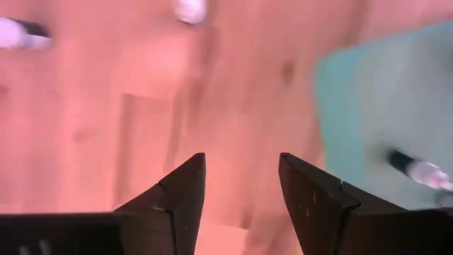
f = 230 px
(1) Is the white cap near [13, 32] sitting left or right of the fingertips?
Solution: left
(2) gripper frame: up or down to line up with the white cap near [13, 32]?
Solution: up
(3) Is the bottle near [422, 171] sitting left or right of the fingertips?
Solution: right
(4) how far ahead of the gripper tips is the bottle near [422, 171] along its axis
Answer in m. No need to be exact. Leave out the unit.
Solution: 0.06
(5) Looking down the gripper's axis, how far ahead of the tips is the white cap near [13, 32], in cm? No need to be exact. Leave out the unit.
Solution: 6
